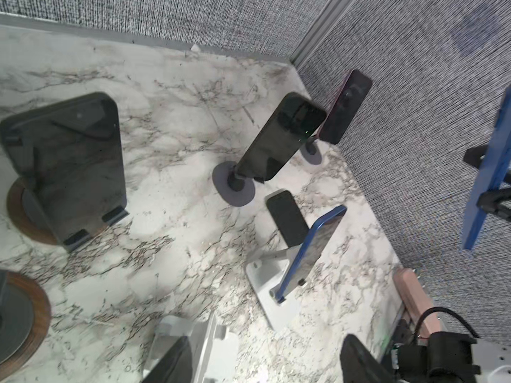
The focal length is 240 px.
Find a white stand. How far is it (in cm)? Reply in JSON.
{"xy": [266, 267], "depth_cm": 39.7}
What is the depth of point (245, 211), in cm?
42.3
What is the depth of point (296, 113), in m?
0.301
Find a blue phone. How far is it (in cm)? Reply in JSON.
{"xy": [323, 227], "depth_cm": 27.0}
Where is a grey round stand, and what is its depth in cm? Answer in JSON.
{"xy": [235, 198], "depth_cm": 41.9}
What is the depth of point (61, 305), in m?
0.243
